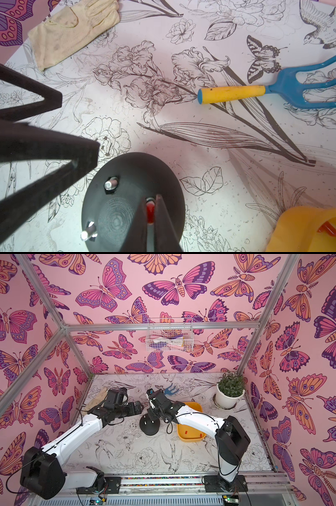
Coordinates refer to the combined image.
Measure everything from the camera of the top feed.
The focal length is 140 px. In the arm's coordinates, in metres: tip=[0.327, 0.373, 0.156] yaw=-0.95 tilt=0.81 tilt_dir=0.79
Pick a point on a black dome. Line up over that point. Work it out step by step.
Black dome: pixel (118, 220)
Spot straight below the gripper: (165, 188)
Offset right in the picture ≈ -0.031 m
Offset up in the picture ≈ -0.016 m
Picture right, in the arm's axes = (cos(yaw), sin(yaw)) = (cos(-0.95), sin(-0.95)) = (0.582, -0.813)
Picture up, in the arm's axes = (-sin(yaw), cos(yaw)) = (0.813, 0.582)
Move = offset right * picture right + offset up * picture up = -0.031 * (0.582, -0.813) + (-0.016) * (0.813, 0.582) = (-0.031, 0.016) m
Goal = tip + move = (0.327, 0.373) + (-0.031, 0.016) = (0.296, 0.389) m
Length of the move = sqrt((-0.031)^2 + 0.016^2) = 0.035 m
Already lined up (within 0.02 m)? 0.035 >= 0.02, so no
